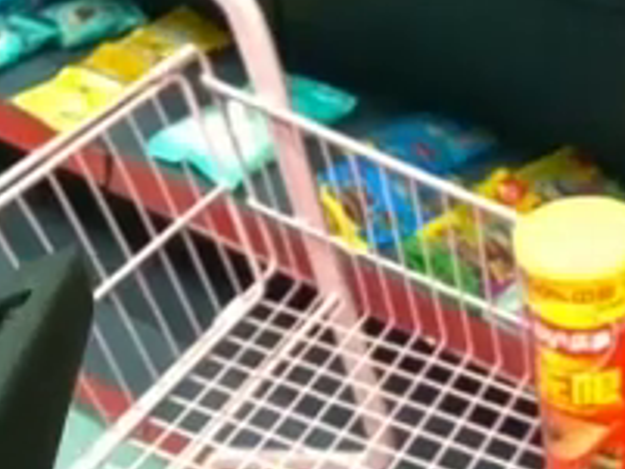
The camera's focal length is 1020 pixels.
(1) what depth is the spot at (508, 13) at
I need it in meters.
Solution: 1.058 meters
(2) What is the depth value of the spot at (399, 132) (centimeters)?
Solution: 111.4 centimeters
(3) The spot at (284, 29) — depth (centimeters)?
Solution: 126.4 centimeters
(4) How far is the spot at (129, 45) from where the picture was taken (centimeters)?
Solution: 129.5 centimeters
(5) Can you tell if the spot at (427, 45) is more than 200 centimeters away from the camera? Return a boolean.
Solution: False
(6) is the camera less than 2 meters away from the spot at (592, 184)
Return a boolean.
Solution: True
